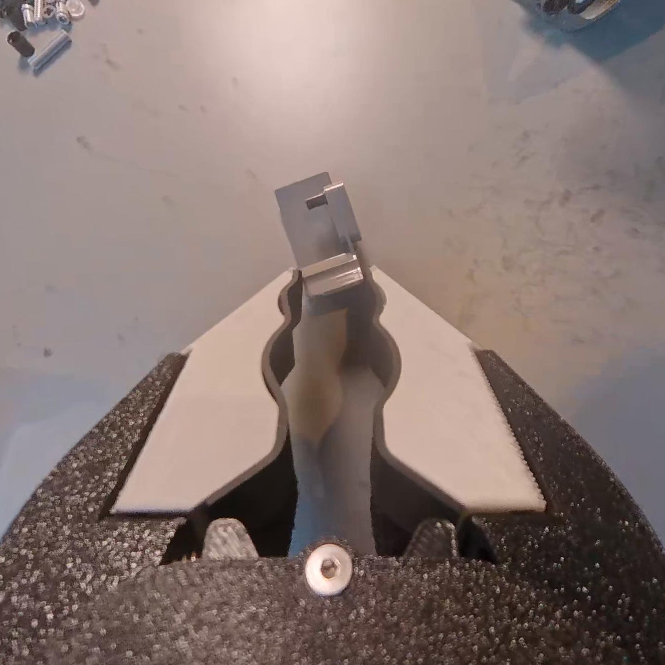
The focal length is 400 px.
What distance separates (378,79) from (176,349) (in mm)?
146

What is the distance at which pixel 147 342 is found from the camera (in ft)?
0.55

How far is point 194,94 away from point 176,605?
201 mm

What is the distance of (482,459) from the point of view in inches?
2.81

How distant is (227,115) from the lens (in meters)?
0.18

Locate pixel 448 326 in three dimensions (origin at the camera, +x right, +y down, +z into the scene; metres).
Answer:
(0.031, -0.002, 0.105)

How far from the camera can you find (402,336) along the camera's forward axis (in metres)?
0.10

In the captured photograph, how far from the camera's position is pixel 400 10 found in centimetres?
17.7

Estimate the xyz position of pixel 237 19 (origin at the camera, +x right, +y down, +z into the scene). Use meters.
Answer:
(-0.045, -0.150, 0.187)

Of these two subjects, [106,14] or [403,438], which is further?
[106,14]

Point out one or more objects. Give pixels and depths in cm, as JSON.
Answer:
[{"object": "grey brick assembly", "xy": [316, 222], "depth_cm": 15.7}]

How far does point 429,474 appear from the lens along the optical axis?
2.73 inches

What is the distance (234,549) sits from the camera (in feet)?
0.19

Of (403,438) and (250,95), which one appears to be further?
(250,95)

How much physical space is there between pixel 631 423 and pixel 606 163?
0.10m

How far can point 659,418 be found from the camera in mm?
139

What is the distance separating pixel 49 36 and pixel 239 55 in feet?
0.33
